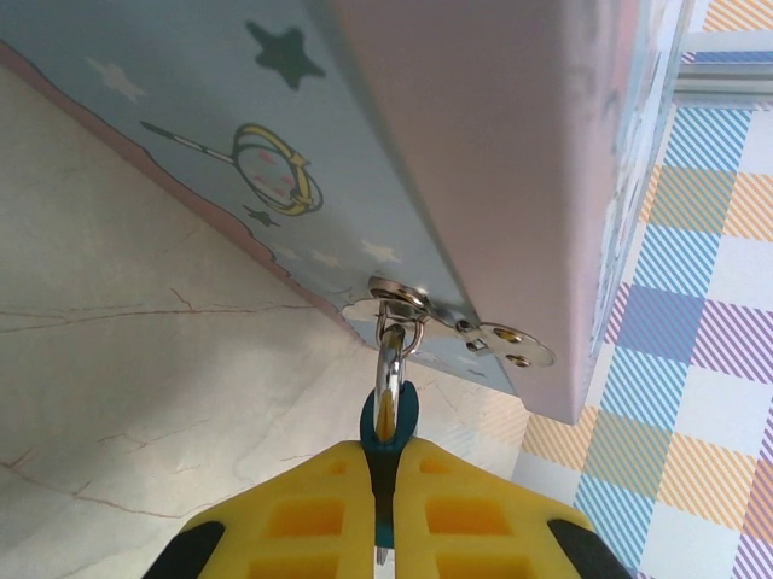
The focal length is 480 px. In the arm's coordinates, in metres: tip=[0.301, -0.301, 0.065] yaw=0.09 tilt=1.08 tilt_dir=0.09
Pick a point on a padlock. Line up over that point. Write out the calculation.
Padlock: at (387, 436)
Going straight down, the gripper lands at: (217, 402)
Gap right in the picture ≈ -0.001 m
Gap up in the picture ≈ 0.010 m, after correcting for the viewing angle (in raw pixels, the point is below the landing spot)
Picture right, in the arm's axes = (cos(yaw), sin(yaw)) = (cos(0.09), sin(0.09)) = (0.996, 0.090)
Picture up, in the arm's axes = (-sin(yaw), cos(yaw)) = (-0.090, 0.996)
Move = gap right × picture right + gap up × picture up = -0.001 × (0.996, 0.090) + 0.010 × (-0.090, 0.996) = (-0.002, 0.010) m
Goal = tip + move = (0.301, -0.301) + (-0.002, 0.010) = (0.299, -0.291) m
Length of the move = √((-0.002)² + 0.010²) = 0.010 m
Lined up to begin with (within 0.02 m)? 0.010 < 0.02, so yes
